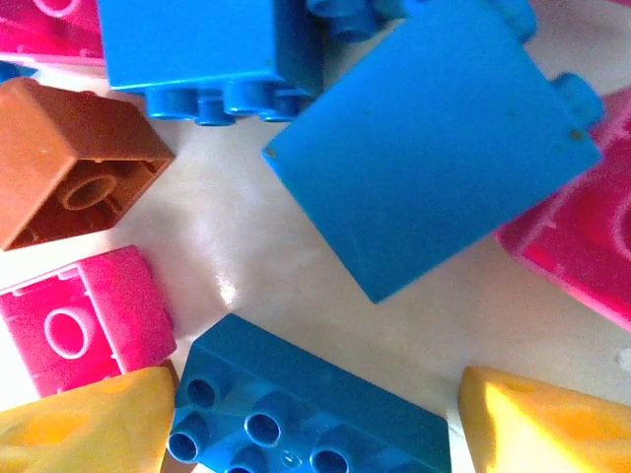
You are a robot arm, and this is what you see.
**Question:** If the items were listed from top to bottom as they appear in the image, would the blue studded brick @ (307, 415) come before the big blue block @ (434, 138)?
**Answer:** no

**Question:** When a scanner sweeps this picture from top to bottom, does it reach the pink brick @ (84, 319) later than the blue studded brick @ (307, 415)?
**Answer:** no

**Question:** If the arm picks up objects in order from the left of the image to the right, which does it grab first, the blue studded brick @ (307, 415) or the upturned brown brick @ (74, 163)?
**Answer:** the upturned brown brick

**Question:** Consider two statements: the upturned brown brick @ (74, 163) is to the right of the big blue block @ (434, 138), and the upturned brown brick @ (74, 163) is to the left of the big blue block @ (434, 138). Which statement fails, the first claim or the second claim?
**Answer:** the first claim

**Question:** Once the image is turned upside down by a half-turn rotation, is the big blue block @ (434, 138) on the left or right of the pink brick @ (84, 319)?
**Answer:** left

**Question:** Hit the pink brick @ (84, 319) sideways toward the farthest side edge of the frame. Which way is that, left or right?
**Answer:** right

